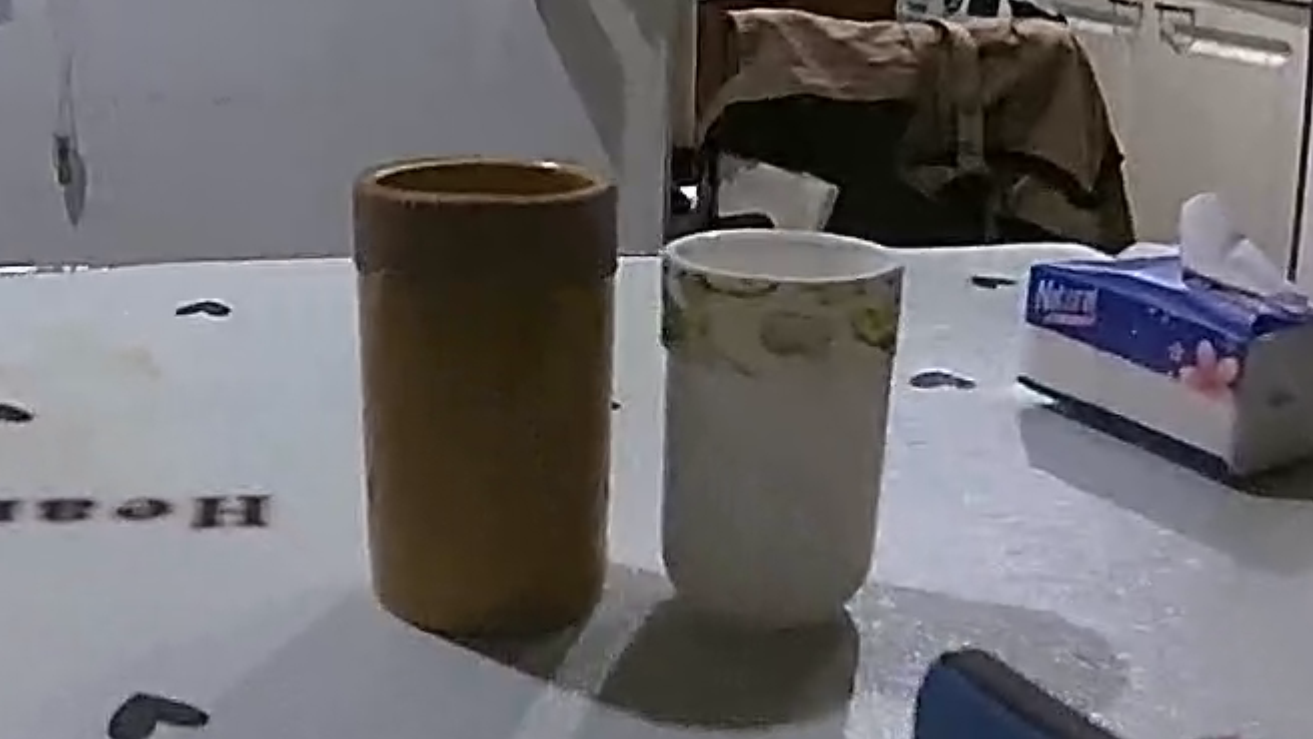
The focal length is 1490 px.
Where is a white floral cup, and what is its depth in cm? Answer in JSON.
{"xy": [779, 429], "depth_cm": 36.3}
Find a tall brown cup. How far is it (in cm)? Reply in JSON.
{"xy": [483, 393], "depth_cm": 37.6}
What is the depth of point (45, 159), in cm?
135.8
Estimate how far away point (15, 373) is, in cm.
61.3
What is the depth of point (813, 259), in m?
0.39
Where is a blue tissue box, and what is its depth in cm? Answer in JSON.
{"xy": [1199, 353], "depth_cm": 47.4}
